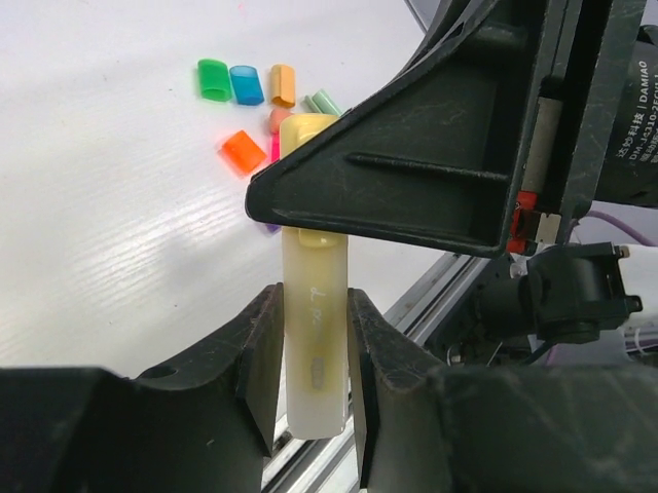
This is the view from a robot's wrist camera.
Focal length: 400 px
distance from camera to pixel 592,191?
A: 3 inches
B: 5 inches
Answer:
B
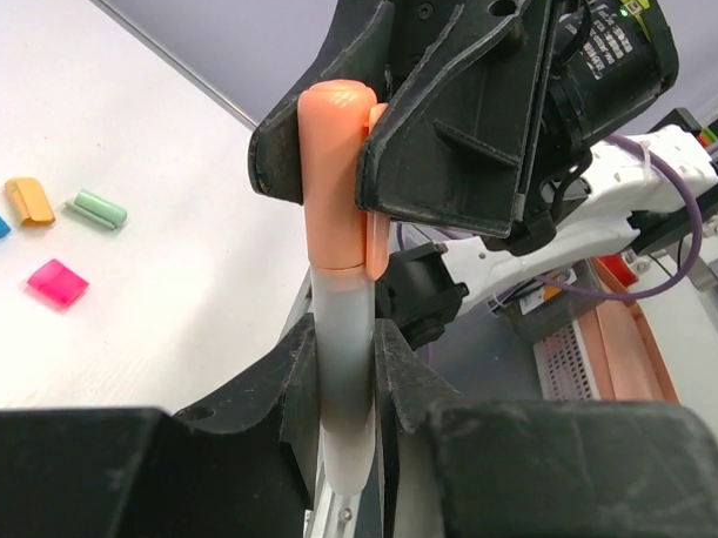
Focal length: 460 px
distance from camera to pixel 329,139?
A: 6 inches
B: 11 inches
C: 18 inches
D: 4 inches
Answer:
D
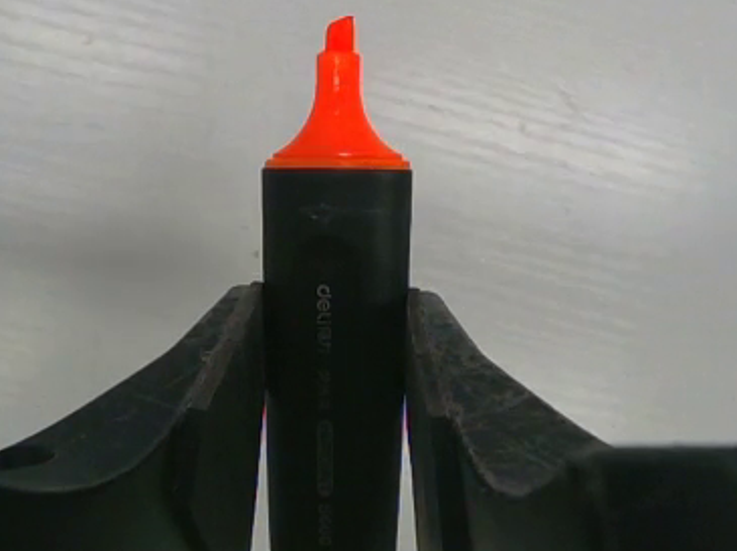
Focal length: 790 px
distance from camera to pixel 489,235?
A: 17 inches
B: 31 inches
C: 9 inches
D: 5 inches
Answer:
C
